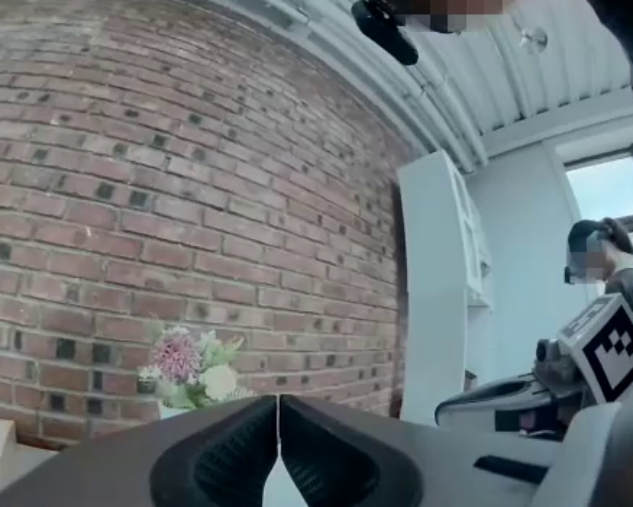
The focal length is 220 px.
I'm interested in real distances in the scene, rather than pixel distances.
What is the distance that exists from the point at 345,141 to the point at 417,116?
3.059 feet

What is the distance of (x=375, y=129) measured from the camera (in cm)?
134.8

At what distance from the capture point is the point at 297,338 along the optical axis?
62.0 cm

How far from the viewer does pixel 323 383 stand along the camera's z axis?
649mm

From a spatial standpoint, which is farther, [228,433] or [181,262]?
[181,262]

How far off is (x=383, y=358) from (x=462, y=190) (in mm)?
972

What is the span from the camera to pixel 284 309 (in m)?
0.614

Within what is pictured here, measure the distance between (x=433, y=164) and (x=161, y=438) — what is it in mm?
1303

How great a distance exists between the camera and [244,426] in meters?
0.062

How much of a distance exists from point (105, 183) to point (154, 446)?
23.39 inches

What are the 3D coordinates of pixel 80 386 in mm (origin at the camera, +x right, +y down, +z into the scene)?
(-476, 257, 235)

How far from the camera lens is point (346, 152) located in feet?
3.393

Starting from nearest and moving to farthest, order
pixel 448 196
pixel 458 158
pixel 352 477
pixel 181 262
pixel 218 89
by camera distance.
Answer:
pixel 352 477 → pixel 181 262 → pixel 218 89 → pixel 448 196 → pixel 458 158

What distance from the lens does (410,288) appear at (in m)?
0.993

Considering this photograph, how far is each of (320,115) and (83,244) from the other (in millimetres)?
1046

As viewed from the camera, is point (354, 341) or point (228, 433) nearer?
point (228, 433)

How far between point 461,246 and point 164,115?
1.146 metres

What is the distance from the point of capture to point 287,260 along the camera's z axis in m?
0.660

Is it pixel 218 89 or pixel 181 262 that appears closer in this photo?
pixel 181 262

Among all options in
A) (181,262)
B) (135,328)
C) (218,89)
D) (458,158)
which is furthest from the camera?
(458,158)

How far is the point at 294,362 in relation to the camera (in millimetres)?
594

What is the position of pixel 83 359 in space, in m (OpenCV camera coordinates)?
(-0.470, 0.202, 0.257)

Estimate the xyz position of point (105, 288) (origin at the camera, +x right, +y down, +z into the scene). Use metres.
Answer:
(-0.439, 0.059, 0.326)
